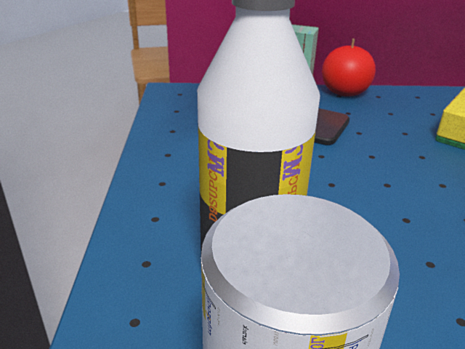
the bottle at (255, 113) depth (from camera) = 215 mm
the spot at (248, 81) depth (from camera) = 215 mm
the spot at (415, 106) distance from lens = 553 mm
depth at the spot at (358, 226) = 182 mm
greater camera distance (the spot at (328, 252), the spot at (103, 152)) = The spot at (103, 152)
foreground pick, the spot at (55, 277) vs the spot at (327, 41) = The spot at (327, 41)
